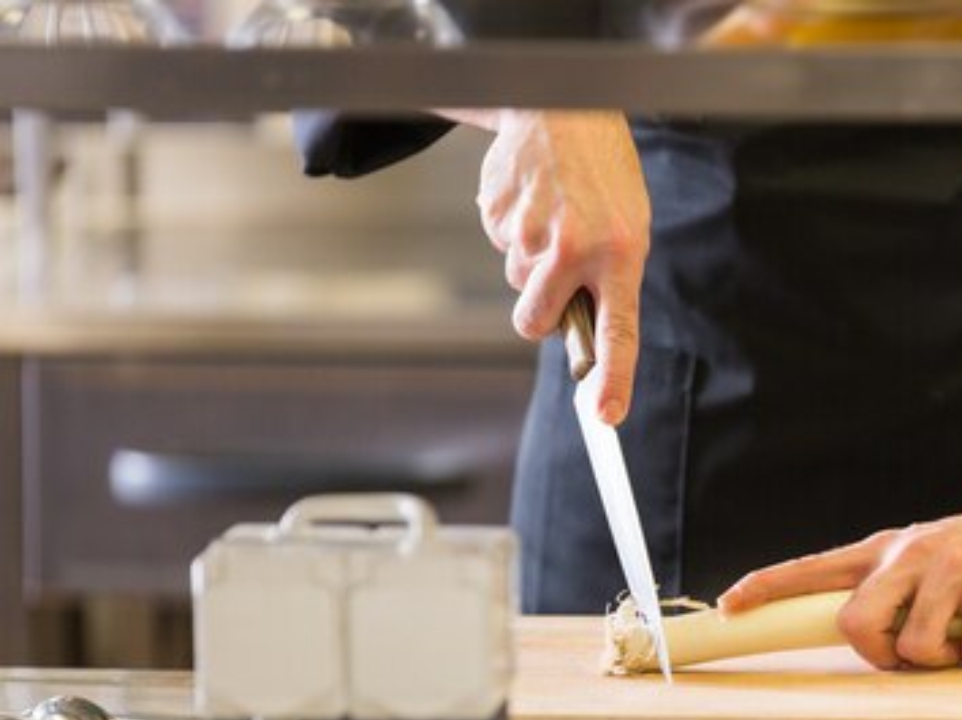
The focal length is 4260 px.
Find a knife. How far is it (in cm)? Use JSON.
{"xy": [612, 474], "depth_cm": 217.6}
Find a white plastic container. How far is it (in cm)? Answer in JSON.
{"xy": [354, 615], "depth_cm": 187.6}
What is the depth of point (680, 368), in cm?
275.2
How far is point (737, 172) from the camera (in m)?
2.736
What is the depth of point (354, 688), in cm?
188.5
